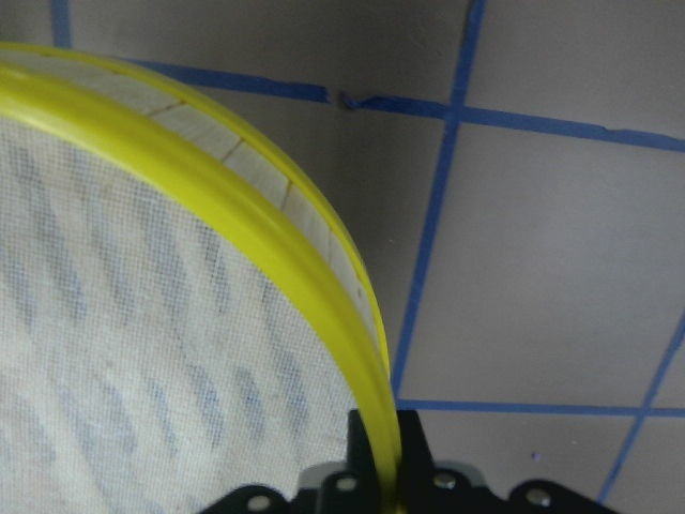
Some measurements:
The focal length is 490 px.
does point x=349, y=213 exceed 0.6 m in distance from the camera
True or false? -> false
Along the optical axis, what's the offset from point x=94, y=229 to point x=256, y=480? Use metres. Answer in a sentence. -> The gap is 0.033 m.
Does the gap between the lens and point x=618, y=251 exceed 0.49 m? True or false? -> false
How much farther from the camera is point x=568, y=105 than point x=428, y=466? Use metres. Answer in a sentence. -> I'd say 0.210 m.
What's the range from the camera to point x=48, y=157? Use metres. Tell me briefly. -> About 0.128 m.
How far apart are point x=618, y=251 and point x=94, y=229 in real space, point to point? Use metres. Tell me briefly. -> approx 0.369 m
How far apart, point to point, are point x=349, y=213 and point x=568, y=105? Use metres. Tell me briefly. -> Around 0.164 m.
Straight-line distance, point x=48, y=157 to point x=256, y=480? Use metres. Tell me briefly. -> Best guess: 0.121 m.
